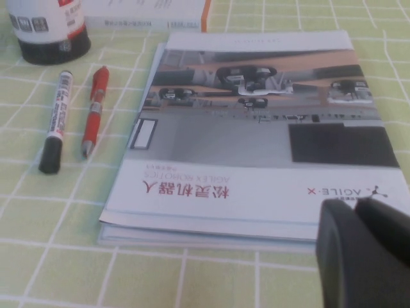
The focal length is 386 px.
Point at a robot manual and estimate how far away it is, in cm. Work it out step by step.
Location: (256, 135)
Edges: (129, 140), (388, 138)
Span in the image = √((388 - 129)² + (140 - 138)²) = 259 px
Physical span ≈ 21.5 cm
Depth = focal length · physical span / span in the image = 386 · 21.5 / 259 = 32.0 cm
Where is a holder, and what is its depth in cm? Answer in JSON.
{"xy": [48, 33], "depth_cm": 42.6}
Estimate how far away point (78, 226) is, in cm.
27.9
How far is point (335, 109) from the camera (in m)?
0.353
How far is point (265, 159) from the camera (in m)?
0.310
